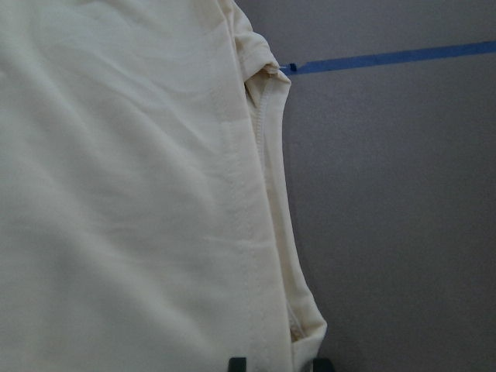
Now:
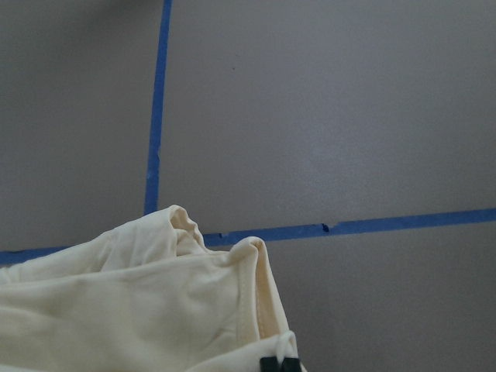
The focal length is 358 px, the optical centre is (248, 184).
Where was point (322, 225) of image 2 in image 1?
[290, 65]
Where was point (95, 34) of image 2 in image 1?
out of view
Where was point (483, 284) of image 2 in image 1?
[456, 111]
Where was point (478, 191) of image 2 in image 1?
[458, 30]
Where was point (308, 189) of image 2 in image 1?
[278, 33]
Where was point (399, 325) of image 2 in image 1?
[364, 148]
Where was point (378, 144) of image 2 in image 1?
out of view
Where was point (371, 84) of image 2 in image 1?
out of view
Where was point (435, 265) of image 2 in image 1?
[406, 95]
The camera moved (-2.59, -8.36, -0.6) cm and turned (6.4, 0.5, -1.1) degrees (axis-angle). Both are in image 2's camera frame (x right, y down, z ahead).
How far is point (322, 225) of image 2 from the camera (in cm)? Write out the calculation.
Match in image 1: (290, 65)
Lens distortion: small
With the camera's turn undone = (290, 65) rotated by (-6.4, -0.5, 1.1) degrees = (287, 109)
Shift in y = 109 - 225 = -116 px
Pixels from centre = 109 - 184 = -75 px
Depth = (focal length * move down - pixels from centre * move ahead) / shift = (358 * (-8.36) - (-75) * (-0.6)) / (-116) = (-2992.88 - 45) / (-116) = -3037.88 / (-116) = 26.2 cm
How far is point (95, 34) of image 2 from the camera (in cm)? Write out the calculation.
Match in image 1: out of view, so can't triangulate
Depth ≈ 40.5 cm
